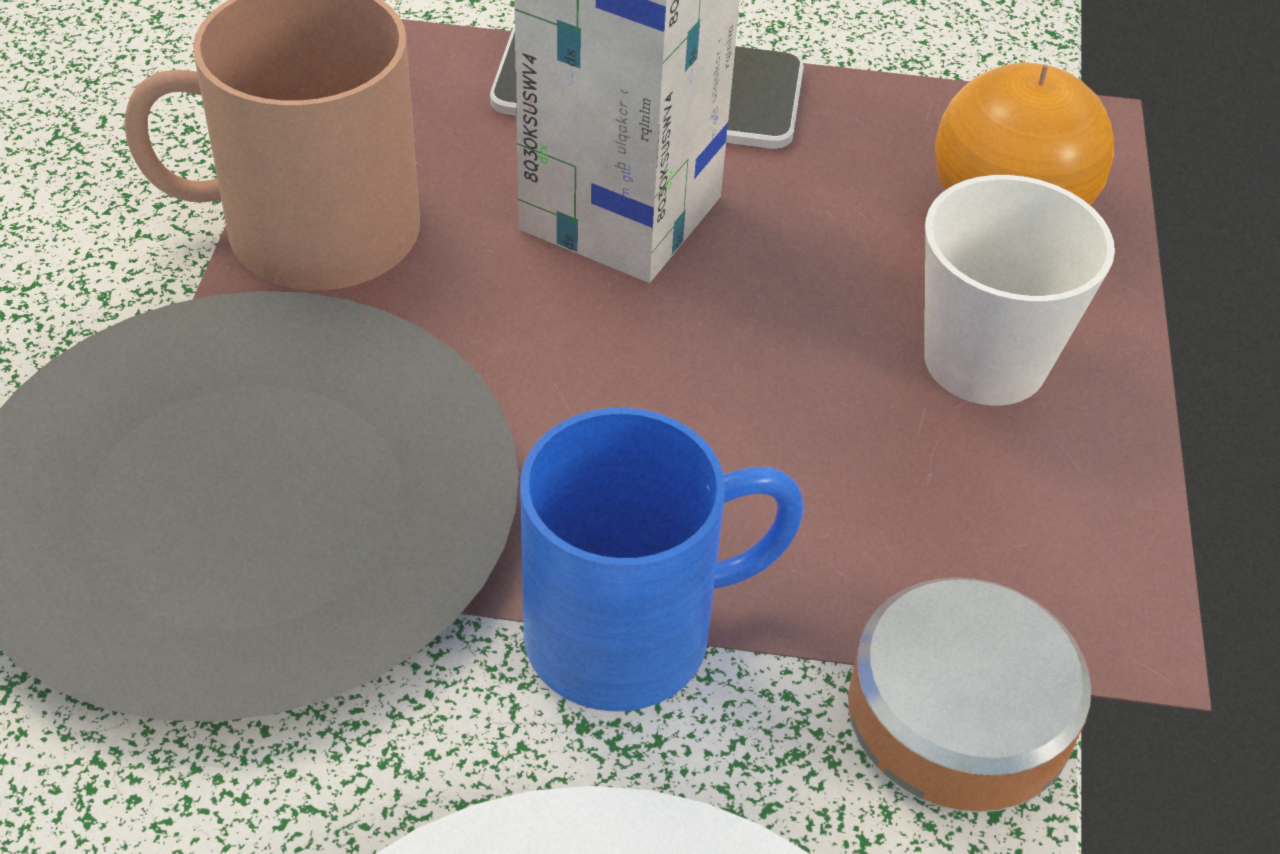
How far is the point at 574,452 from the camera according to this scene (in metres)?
0.619

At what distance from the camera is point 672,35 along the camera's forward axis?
2.275 feet

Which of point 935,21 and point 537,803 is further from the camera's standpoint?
point 935,21

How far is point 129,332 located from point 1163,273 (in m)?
1.729

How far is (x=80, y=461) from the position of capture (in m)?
0.695

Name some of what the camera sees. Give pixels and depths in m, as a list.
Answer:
- can (968, 694): 0.602 m
- cup (1013, 257): 0.756 m

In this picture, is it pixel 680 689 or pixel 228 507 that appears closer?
pixel 680 689

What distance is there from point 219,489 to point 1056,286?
373mm

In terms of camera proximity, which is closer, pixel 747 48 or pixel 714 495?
pixel 714 495

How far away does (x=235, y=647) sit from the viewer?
25.03 inches

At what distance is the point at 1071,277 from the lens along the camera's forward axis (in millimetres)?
737

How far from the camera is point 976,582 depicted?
0.636 meters

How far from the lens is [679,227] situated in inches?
31.31

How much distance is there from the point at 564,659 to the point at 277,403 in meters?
0.193

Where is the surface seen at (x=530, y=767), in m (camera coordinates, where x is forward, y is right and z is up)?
(0.616, -0.040, -0.125)

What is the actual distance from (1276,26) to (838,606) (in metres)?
2.226

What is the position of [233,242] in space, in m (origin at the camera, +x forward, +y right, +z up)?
(0.785, -0.190, 0.086)

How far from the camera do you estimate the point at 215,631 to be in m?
0.644
